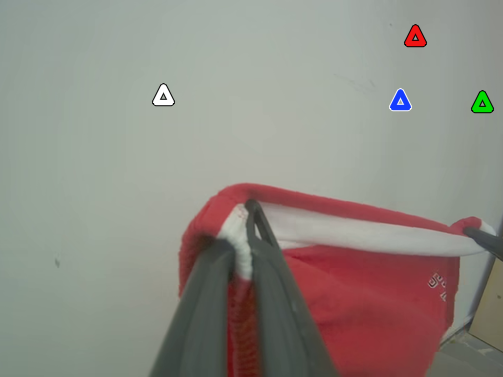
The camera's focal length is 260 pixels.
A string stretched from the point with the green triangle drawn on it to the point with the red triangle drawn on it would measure 38 centimeters.
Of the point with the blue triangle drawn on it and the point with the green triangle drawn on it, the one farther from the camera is the point with the green triangle drawn on it.
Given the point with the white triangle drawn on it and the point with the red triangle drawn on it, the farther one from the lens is the point with the red triangle drawn on it.
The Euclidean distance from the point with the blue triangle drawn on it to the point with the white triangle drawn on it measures 44 centimeters.
